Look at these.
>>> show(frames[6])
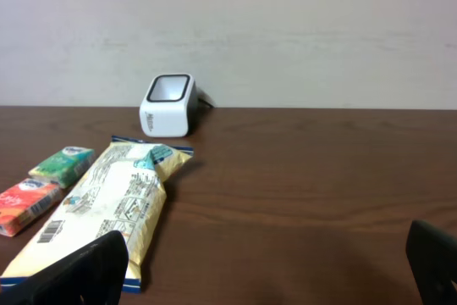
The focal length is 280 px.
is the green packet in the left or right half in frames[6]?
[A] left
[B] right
A
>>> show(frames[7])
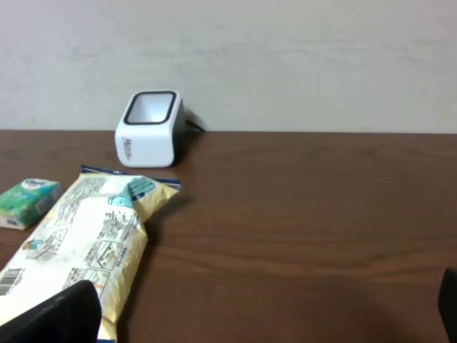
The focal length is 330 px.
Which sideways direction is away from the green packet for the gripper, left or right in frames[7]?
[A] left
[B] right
B
